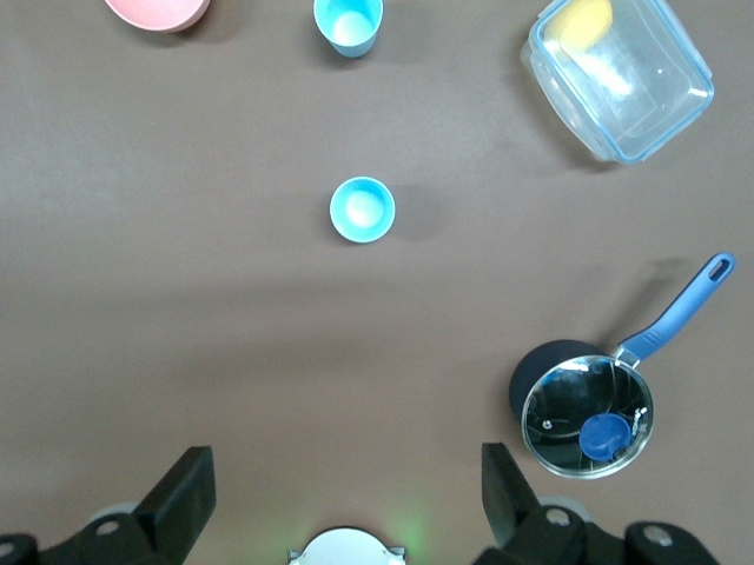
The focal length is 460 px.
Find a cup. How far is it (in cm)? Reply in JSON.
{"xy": [349, 22], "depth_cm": 55.9}
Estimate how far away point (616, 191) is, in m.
0.603
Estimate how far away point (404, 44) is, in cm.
57.3
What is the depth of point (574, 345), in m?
0.630
